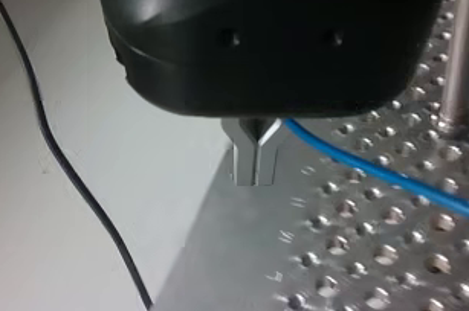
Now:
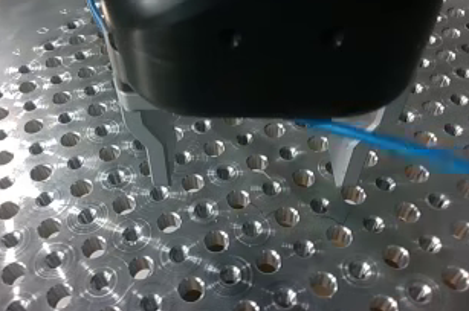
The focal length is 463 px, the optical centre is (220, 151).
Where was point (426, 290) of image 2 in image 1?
out of view
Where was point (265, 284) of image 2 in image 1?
out of view
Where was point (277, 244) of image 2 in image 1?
out of view
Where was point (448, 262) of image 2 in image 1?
out of view
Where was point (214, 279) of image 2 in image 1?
out of view
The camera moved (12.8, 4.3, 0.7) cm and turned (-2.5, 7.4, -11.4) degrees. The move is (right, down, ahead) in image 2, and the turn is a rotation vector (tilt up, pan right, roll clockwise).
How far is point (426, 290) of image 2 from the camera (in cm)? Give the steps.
In image 1: out of view, so can't triangulate
Depth ≈ 15.6 cm
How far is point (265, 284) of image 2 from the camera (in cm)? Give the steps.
In image 1: out of view, so can't triangulate
Depth ≈ 16.0 cm
